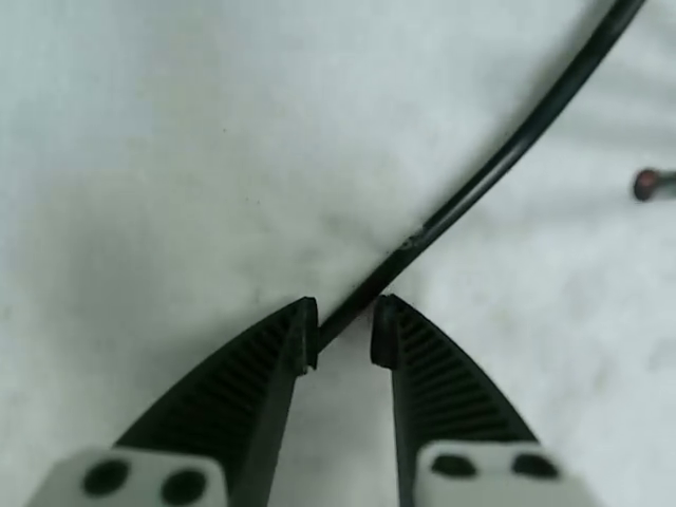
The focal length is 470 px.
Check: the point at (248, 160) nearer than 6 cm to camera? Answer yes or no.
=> no
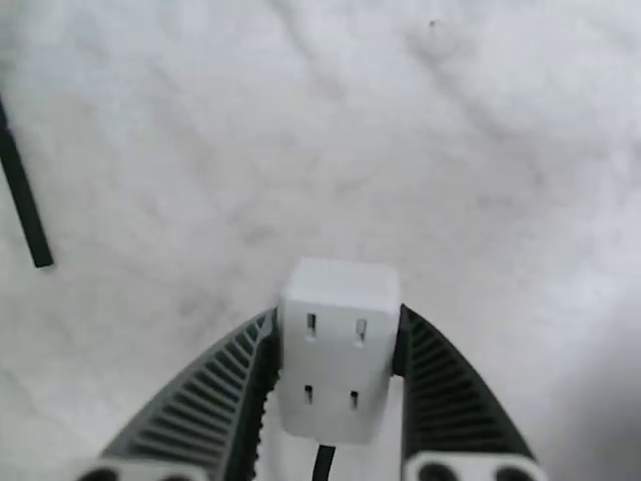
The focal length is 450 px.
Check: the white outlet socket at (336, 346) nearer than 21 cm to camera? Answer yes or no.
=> yes
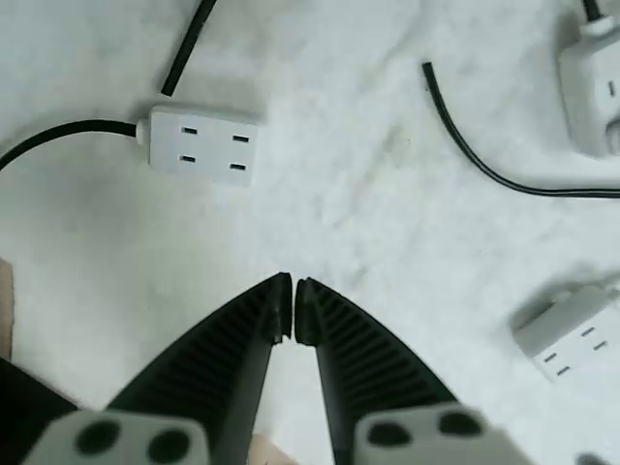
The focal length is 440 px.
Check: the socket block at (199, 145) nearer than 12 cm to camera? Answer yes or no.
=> no
